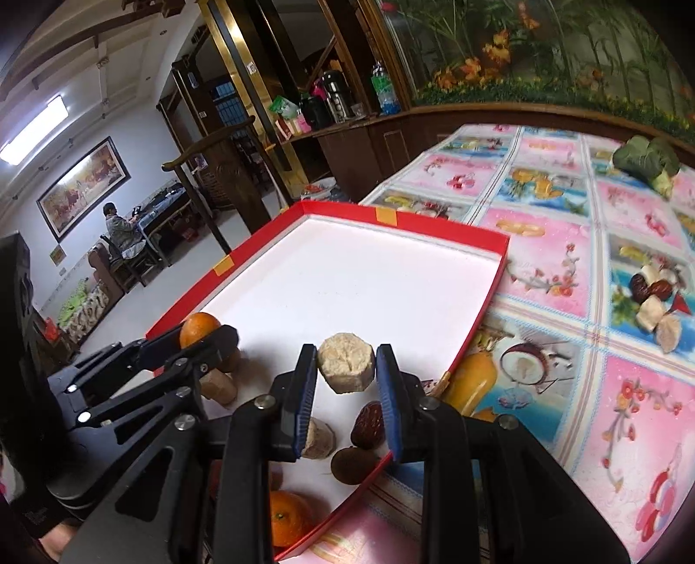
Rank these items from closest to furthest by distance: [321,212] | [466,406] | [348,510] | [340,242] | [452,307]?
[348,510] → [466,406] → [452,307] → [340,242] → [321,212]

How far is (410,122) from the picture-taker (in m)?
1.212

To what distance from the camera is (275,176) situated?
3.750ft

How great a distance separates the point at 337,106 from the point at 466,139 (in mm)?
1392

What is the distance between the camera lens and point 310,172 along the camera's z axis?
6.640 ft

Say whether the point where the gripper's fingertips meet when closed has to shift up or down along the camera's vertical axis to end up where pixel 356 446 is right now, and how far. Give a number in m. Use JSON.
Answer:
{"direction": "down", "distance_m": 0.048}

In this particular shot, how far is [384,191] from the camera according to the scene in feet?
1.144

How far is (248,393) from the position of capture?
0.176 m

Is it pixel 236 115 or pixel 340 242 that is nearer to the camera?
pixel 340 242

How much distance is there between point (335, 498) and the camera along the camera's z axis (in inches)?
4.29

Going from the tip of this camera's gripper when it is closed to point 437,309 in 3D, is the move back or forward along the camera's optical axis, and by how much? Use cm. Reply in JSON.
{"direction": "forward", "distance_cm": 5.3}

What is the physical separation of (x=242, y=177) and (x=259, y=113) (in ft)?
4.076

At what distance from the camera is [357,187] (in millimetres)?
1617

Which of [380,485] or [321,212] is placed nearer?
[380,485]

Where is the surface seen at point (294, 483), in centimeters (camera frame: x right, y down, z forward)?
(-2.9, 11.4, 12.1)

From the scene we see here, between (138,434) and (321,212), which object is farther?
(321,212)

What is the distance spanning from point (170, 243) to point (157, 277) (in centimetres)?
68.2

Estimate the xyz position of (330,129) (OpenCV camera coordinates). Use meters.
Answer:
(-0.085, -0.942, 1.404)

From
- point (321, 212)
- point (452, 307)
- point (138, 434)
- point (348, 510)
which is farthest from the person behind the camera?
point (321, 212)

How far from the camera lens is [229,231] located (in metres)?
2.952

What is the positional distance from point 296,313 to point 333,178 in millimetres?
1845

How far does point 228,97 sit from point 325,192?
4098mm

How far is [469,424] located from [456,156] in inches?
17.48

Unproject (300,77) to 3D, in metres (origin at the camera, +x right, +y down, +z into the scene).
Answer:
(-0.350, -1.666, 1.638)

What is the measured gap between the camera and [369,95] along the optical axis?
123.6 cm

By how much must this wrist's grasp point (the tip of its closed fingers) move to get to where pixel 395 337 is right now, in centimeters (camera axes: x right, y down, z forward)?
(3.4, -0.2, 4.8)

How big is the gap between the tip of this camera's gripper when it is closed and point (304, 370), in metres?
0.033
